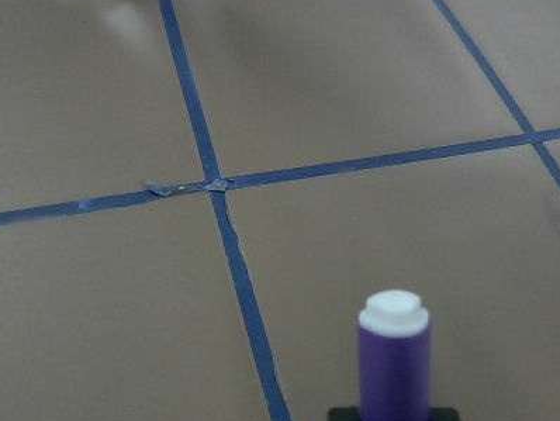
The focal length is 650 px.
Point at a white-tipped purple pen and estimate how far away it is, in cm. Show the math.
Position in the image: (396, 331)
Endpoints: (362, 420), (427, 420)
Span in the image = 427 - 362 = 65 px
Actual span ≈ 1.4 cm
Depth = focal length · actual span / span in the image = 650 · 1.4 / 65 = 14.0 cm
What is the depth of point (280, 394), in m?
0.34
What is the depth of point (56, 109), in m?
0.43
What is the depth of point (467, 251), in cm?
41.7
